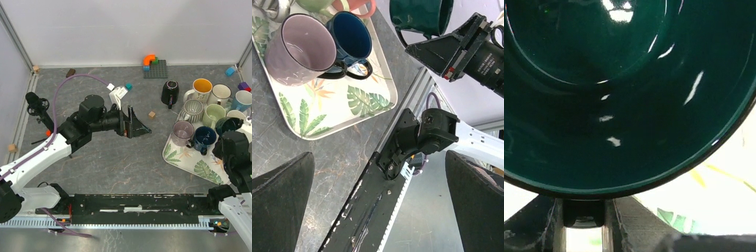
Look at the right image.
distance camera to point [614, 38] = 13 cm
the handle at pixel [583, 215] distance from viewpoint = 11 cm
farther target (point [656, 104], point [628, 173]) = point [656, 104]
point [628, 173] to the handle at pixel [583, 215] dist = 3 cm
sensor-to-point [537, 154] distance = 10 cm
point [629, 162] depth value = 10 cm
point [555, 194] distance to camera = 9 cm
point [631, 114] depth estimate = 12 cm
